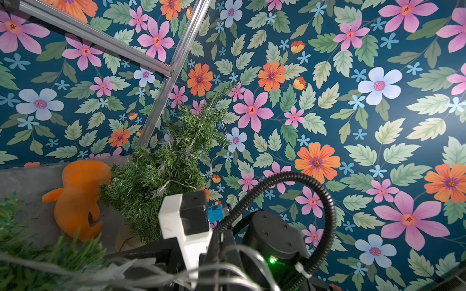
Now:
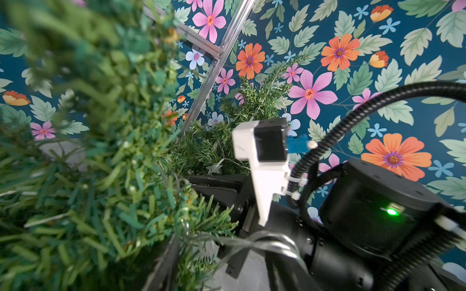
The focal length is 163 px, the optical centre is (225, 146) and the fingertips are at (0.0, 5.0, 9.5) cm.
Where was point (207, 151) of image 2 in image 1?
[152, 175]
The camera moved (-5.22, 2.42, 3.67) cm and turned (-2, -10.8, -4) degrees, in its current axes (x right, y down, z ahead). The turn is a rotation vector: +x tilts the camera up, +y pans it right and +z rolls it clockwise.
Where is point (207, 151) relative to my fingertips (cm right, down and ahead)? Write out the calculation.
Same point in image 1: (152, 175)
Lens distortion: small
Corrected for the turn = (152, 175) rotated by (2, 10.8, 4) degrees = (185, 164)
Disparity in x = 185 - 207 = -22 px
Pixels from centre = 185 - 225 = -40 px
Depth = (focal length · move right - pixels from centre · move ahead) / disparity = (163 · (-5.22) - (-40) · 3.67) / (-22) = (-850.86 - (-146.8)) / (-22) = -704.06 / (-22) = 32.0 cm
Right of the camera ≈ -3.4 cm
Down from the camera ≈ 0.8 cm
From the fingertips = (right, down, depth) - fingertips = (-3.4, 0.8, 32.0) - (0.0, 5.0, 9.5) = (-3.4, -4.2, 22.5) cm
Would closing now pinch that exact spot? no
